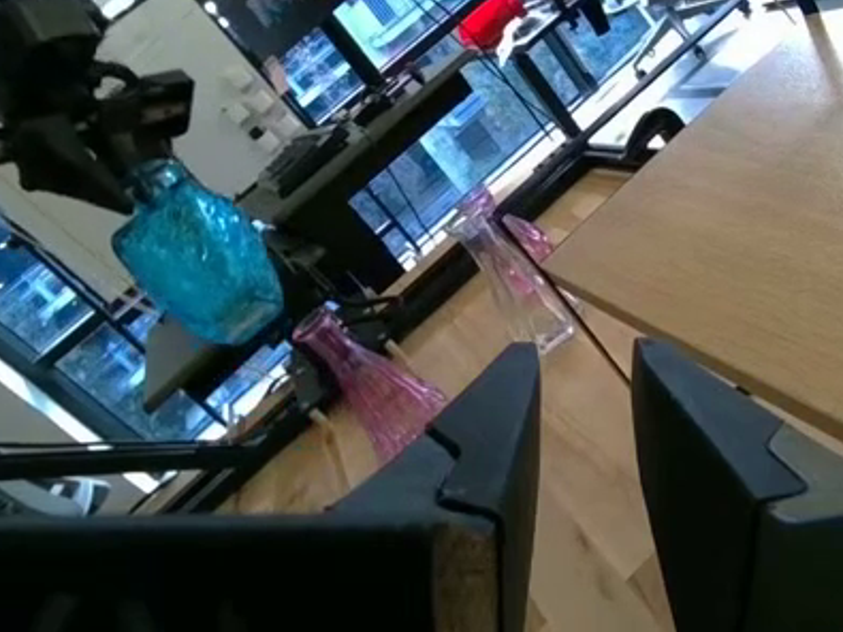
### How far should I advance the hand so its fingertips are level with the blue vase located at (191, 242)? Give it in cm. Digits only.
30.9

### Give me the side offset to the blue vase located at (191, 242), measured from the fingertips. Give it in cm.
left 21.8

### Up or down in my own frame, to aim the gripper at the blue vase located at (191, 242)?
down

